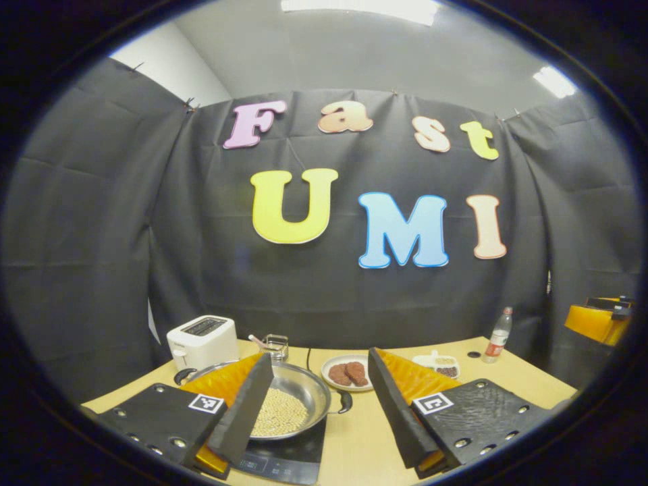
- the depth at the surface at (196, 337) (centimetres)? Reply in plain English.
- The distance between the lens and the surface at (196, 337) is 44.5 centimetres.
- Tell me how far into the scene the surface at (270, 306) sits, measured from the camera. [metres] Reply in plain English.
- From the lens, the surface at (270, 306) is about 0.805 metres away.
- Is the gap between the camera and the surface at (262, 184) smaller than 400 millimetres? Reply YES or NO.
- NO
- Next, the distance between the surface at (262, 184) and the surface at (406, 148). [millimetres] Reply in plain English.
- Going straight from the surface at (262, 184) to the surface at (406, 148) covers 665 millimetres.
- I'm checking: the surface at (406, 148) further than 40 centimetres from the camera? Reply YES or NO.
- YES
